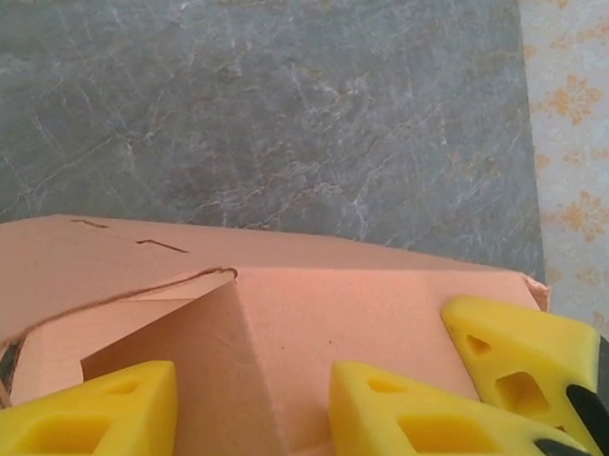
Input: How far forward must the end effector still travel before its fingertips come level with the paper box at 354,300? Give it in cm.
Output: 2.6cm
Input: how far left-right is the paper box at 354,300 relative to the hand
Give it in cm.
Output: right 2.4cm
